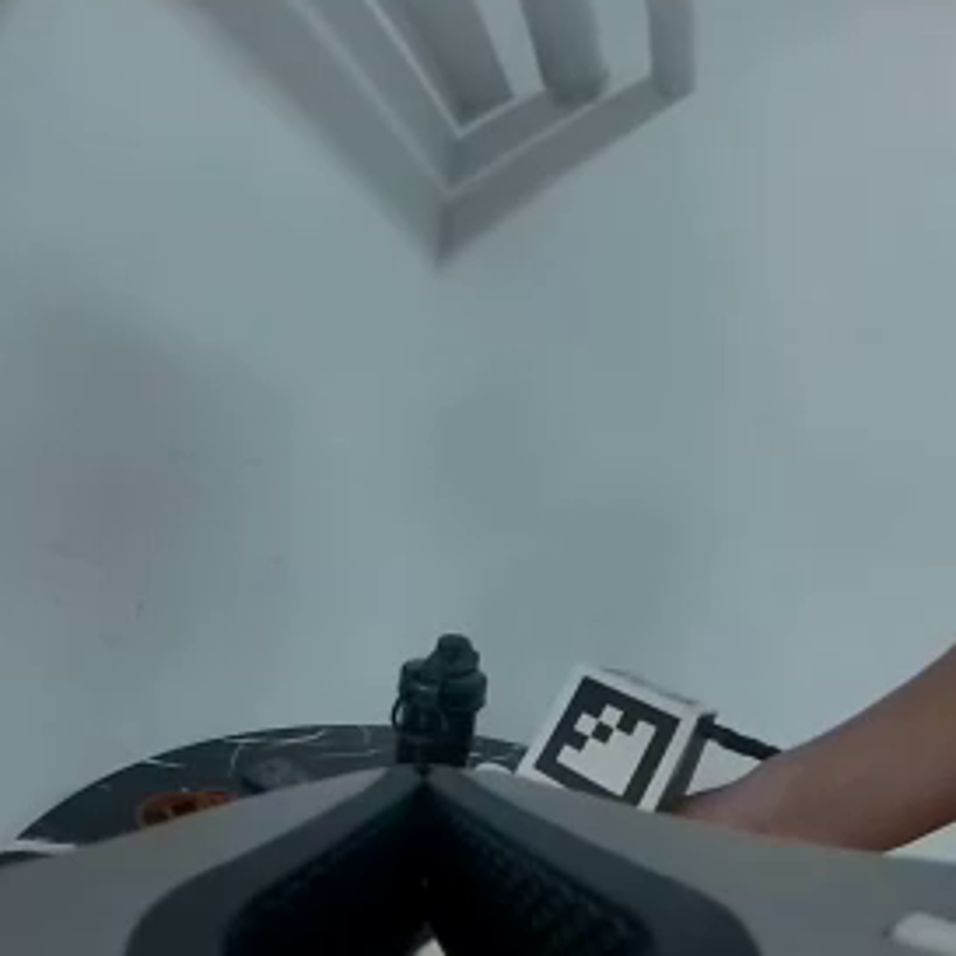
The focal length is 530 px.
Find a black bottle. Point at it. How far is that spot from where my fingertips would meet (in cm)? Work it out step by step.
Where the fingertips would meet: pixel (455, 751), depth ≈ 11.0 cm
Black bottle: pixel (442, 698), depth ≈ 47.5 cm
Forward = object depth − fingertip depth = 47.5 − 11.0 = 36.5 cm
Right of the fingertips ≈ 1.4 cm
Down from the fingertips ≈ 12.3 cm
Distance = √(forward² + right² + down²) = √(36.5² + 1.4² + 12.3²) = 38.5 cm
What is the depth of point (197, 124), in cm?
50.5
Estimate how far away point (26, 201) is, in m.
0.361
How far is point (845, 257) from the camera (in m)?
0.773
